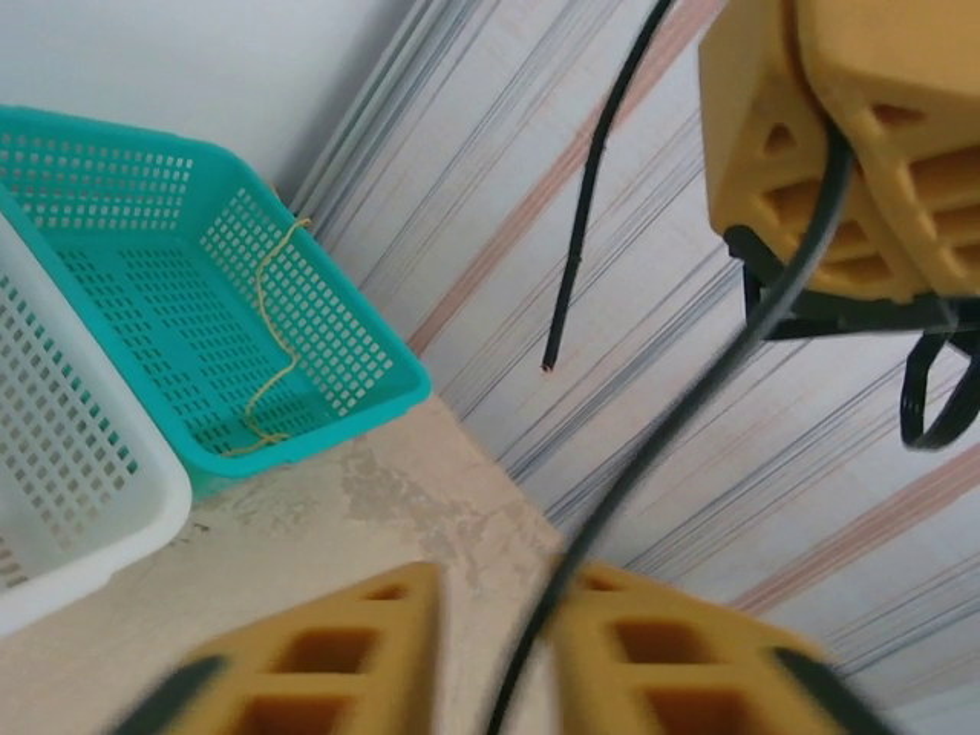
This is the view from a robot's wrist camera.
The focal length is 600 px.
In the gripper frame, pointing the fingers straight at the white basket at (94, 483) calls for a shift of 226 millimeters to the left and 138 millimeters down.
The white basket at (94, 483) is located 334 millimeters from the end effector's fingertips.
